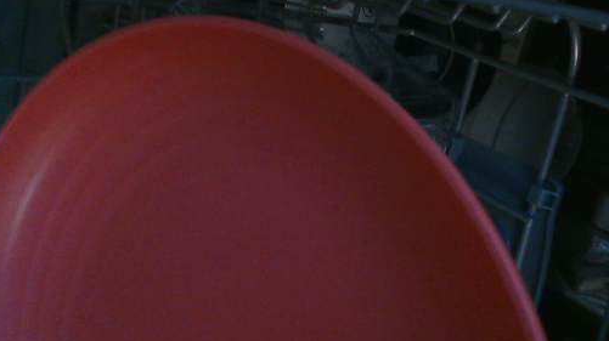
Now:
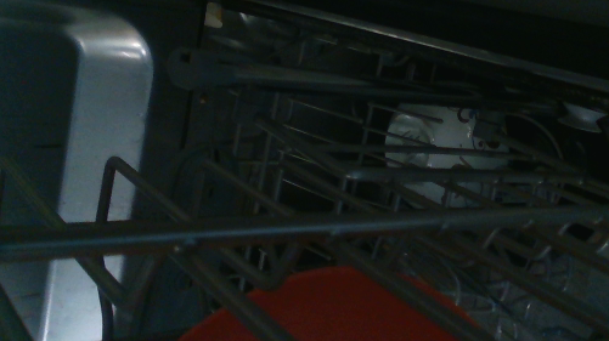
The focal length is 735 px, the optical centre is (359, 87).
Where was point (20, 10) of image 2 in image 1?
out of view
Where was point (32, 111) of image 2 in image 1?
out of view
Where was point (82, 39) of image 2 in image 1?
out of view
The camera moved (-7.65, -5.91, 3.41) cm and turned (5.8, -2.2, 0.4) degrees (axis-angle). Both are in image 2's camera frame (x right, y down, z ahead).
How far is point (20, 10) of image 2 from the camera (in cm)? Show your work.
In image 1: out of view, so can't triangulate
Estimated depth: about 53.9 cm
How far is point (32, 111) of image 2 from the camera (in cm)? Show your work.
In image 1: out of view, so can't triangulate
Estimated depth: about 56.2 cm
